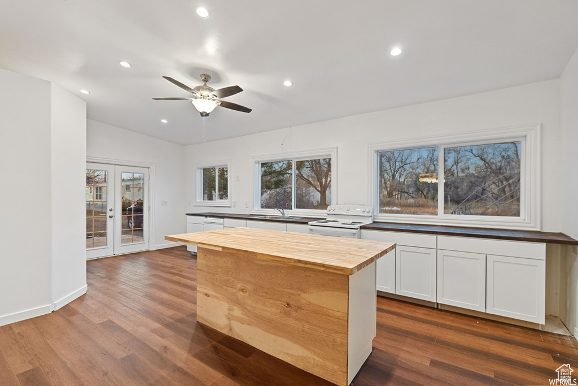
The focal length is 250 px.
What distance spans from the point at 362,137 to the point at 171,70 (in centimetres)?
265

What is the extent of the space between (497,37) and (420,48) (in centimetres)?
56

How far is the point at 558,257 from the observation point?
8.34 feet

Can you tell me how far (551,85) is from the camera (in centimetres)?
262

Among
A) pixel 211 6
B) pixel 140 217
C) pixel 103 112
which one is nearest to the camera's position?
pixel 211 6

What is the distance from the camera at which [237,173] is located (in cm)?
540

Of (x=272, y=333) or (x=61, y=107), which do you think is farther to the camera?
(x=61, y=107)

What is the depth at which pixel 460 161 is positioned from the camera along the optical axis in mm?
3223

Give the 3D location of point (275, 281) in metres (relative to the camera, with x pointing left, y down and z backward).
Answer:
(0.11, 0.69, -1.99)

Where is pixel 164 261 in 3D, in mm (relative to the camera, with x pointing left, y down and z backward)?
(2359, 1305, -4832)

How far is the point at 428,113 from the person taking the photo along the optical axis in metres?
3.26

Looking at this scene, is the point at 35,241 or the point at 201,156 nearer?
the point at 35,241

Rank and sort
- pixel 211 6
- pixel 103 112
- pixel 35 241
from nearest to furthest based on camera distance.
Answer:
pixel 211 6
pixel 35 241
pixel 103 112

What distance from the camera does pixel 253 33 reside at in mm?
2248

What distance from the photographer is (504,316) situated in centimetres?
247

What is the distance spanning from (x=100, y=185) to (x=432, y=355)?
591 cm

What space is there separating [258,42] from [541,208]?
10.9ft

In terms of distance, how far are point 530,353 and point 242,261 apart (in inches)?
95.8

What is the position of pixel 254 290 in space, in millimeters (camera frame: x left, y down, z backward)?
(281, 799, -2100)

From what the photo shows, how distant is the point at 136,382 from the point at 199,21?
9.05ft

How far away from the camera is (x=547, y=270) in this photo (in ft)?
8.47

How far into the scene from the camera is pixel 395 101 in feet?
10.8

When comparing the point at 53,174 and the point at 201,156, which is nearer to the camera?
the point at 53,174
